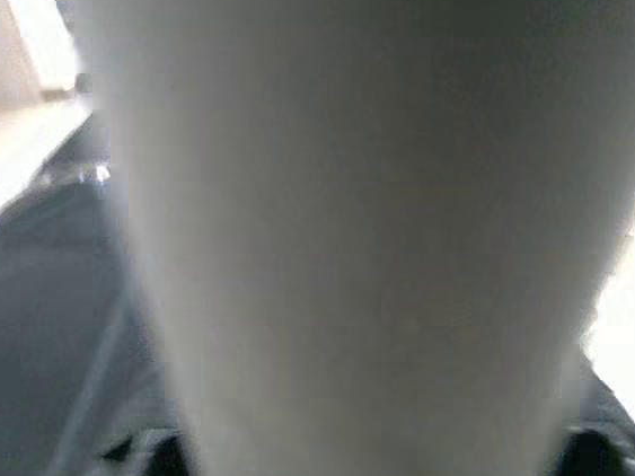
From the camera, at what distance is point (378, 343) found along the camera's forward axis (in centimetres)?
4.9

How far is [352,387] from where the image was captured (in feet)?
0.171

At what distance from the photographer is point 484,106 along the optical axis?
1.57 inches

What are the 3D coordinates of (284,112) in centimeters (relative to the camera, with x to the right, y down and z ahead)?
(-0.3, -1.1, 4.0)

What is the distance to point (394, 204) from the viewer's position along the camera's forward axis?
4.3 cm

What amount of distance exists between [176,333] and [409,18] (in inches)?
1.84

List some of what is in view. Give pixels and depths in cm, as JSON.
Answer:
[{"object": "leg", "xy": [365, 236], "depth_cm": 4.4}]

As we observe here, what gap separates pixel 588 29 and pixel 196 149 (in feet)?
0.122

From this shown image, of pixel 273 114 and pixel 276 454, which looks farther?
pixel 276 454

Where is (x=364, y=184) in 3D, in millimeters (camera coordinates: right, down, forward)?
(4, -5, 42)

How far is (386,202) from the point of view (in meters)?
0.043

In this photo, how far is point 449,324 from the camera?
0.048 m

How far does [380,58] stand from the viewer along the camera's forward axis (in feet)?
0.124

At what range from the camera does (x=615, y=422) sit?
0.209 feet

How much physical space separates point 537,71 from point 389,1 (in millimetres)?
14

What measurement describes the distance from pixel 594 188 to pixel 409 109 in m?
0.021
